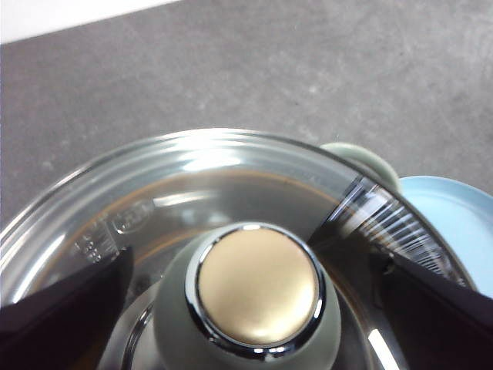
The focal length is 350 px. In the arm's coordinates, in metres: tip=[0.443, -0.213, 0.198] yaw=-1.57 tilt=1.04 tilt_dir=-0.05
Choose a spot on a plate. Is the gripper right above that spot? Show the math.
Plate: at (456, 207)
Spot straight below the gripper: (251, 256)
Error right in the picture: about 0.233 m
Error up in the picture: about 0.155 m
Picture right, in the arm's axes = (cos(yaw), sin(yaw)) = (cos(-1.57), sin(-1.57)) = (0.001, -1.000)
Picture up, in the arm's axes = (-sin(yaw), cos(yaw)) = (1.000, 0.001)
Move = error right * picture right + error up * picture up = 0.233 * (0.001, -1.000) + 0.155 * (1.000, 0.001) = (0.155, -0.233) m
New position = tip + move = (0.443, -0.213) + (0.155, -0.233) = (0.598, -0.446) m
Length of the move = sqrt(0.155^2 + (-0.233)^2) = 0.280 m
Lined up (within 0.02 m)? 0.280 >= 0.02, so no
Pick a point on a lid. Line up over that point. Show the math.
Lid: at (149, 196)
Spot straight below the gripper: (251, 256)
Error right in the picture: about -0.057 m
Error up in the picture: about 0.064 m
Picture right, in the arm's axes = (cos(yaw), sin(yaw)) = (cos(-1.57), sin(-1.57)) = (0.001, -1.000)
Picture up, in the arm's axes = (-sin(yaw), cos(yaw)) = (1.000, 0.001)
Move = error right * picture right + error up * picture up = -0.057 * (0.001, -1.000) + 0.064 * (1.000, 0.001) = (0.064, 0.057) m
New position = tip + move = (0.443, -0.213) + (0.064, 0.057) = (0.507, -0.156) m
Length of the move = sqrt(0.064^2 + 0.057^2) = 0.086 m
Lined up to begin with (within 0.02 m)? 0.086 >= 0.02, so no
